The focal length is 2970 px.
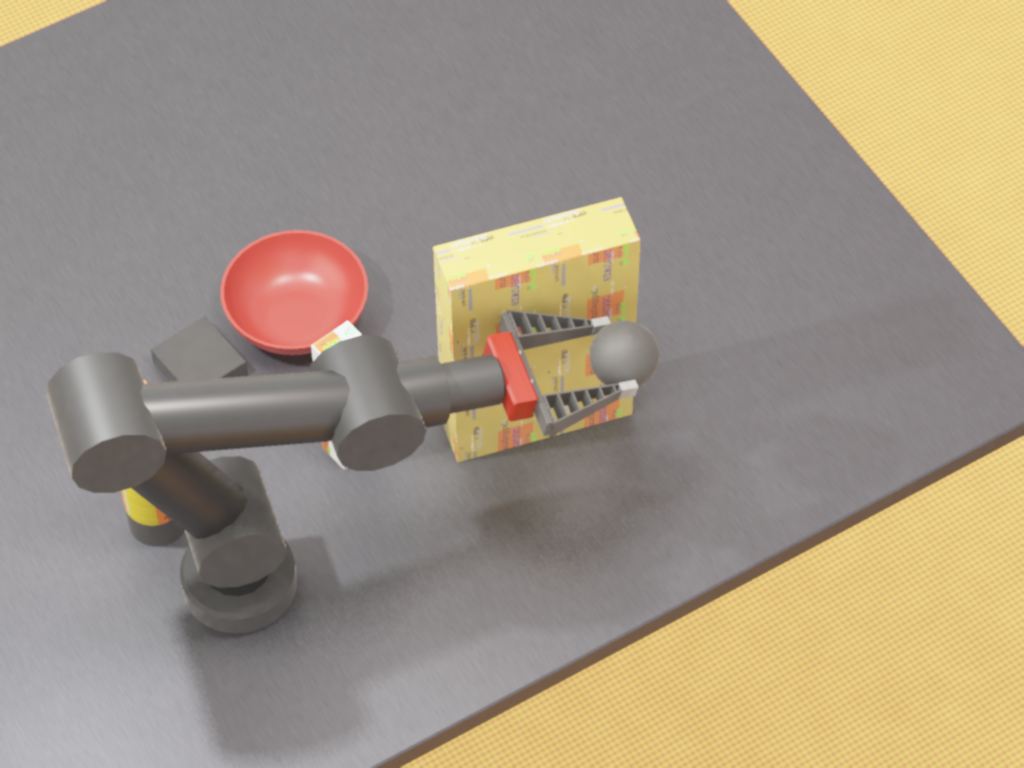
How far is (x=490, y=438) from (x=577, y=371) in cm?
11.9

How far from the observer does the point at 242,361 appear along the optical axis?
3045mm

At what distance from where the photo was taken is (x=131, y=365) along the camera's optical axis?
263.9cm

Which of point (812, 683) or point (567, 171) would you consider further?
point (812, 683)

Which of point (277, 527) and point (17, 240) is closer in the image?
point (277, 527)

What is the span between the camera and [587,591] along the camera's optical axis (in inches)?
114.83

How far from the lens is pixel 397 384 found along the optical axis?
8.873 feet

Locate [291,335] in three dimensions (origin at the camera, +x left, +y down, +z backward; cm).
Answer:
(23.0, -5.1, -309.0)

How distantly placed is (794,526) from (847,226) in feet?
1.261

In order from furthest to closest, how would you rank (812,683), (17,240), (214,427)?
(812,683) > (17,240) > (214,427)

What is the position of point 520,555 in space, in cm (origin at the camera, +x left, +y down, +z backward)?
(-0.8, 17.0, -294.1)

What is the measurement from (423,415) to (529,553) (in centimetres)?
27.7

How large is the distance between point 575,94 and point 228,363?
524 millimetres

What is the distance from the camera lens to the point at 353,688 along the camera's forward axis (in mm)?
2857

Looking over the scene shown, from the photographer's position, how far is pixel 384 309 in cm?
311.3

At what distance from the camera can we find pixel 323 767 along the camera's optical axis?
110.60 inches

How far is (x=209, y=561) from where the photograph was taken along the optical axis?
2.782 meters

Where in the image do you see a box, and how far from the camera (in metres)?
(542, 280), 2.795 metres
